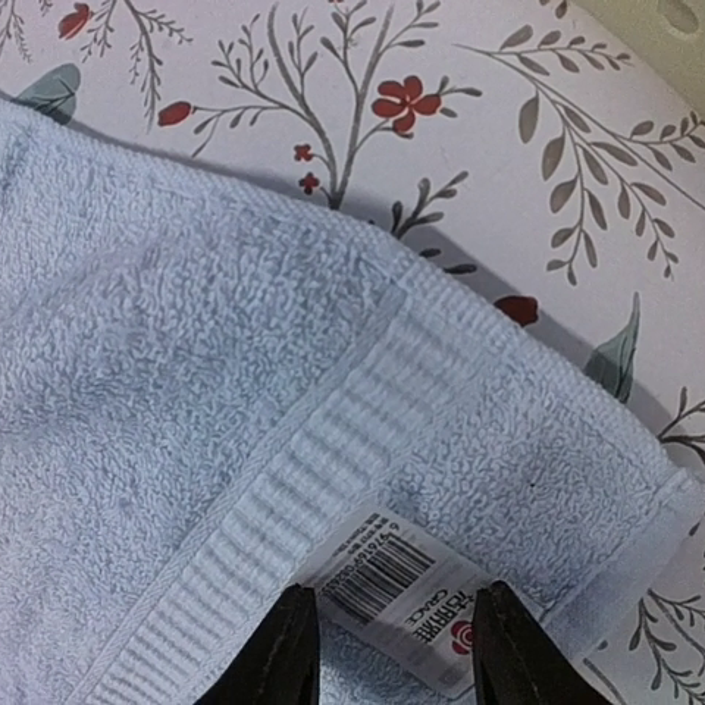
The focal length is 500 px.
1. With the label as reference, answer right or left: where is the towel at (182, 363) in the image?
Left
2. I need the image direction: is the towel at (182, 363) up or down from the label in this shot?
Up
